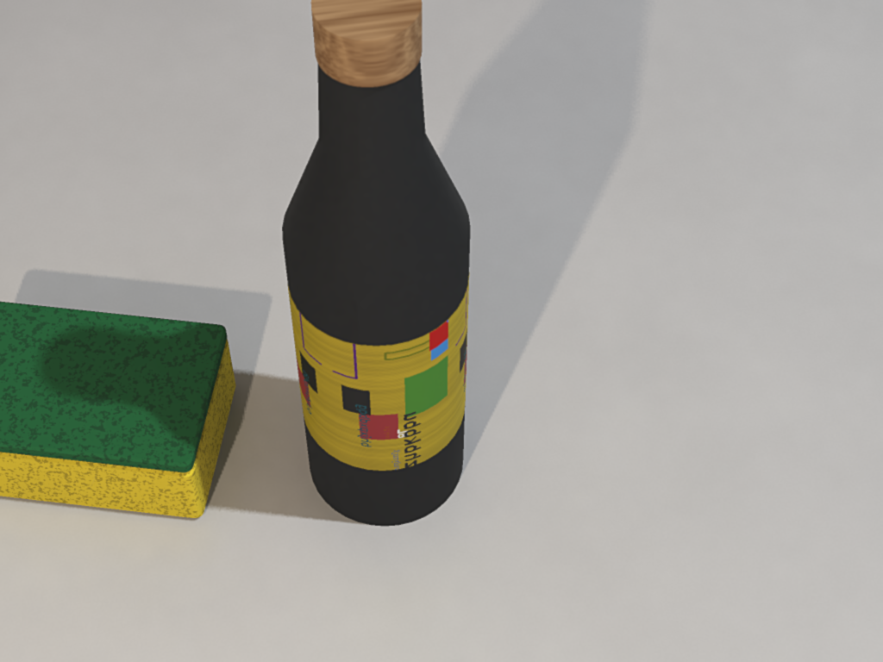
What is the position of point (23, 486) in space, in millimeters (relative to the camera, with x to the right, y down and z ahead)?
(-157, 59, 581)

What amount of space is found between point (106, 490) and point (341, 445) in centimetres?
9.6

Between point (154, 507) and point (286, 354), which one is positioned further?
point (286, 354)

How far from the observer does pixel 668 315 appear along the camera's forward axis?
646 mm

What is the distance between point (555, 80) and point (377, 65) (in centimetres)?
32.4

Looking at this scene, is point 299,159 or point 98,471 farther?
point 299,159

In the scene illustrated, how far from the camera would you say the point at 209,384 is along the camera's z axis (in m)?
0.57

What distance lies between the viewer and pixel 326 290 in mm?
476

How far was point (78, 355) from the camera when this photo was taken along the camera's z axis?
58.3 cm

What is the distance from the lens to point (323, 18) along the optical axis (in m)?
0.41

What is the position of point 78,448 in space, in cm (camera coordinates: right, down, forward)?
(-13.1, 4.2, 55.8)

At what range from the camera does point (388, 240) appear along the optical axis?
463mm

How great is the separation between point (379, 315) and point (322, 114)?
0.07 meters

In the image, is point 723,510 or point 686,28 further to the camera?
point 686,28

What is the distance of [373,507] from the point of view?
574 millimetres

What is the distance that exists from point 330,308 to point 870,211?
0.30m

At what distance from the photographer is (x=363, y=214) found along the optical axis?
457mm
